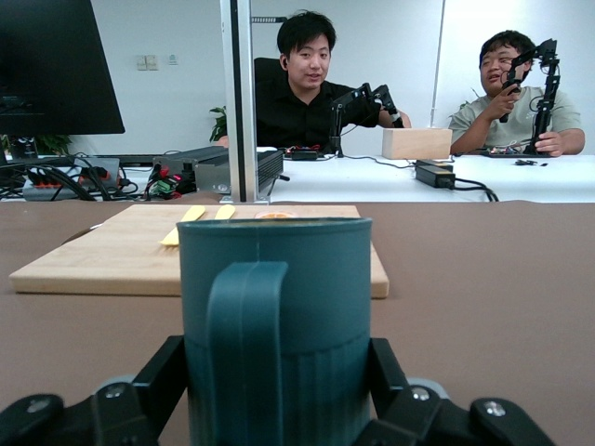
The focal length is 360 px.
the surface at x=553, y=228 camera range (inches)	18.9
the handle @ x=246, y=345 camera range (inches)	3.8
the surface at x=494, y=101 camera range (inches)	47.0
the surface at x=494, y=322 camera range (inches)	10.7
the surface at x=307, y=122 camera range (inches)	52.1
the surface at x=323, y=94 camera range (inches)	52.2
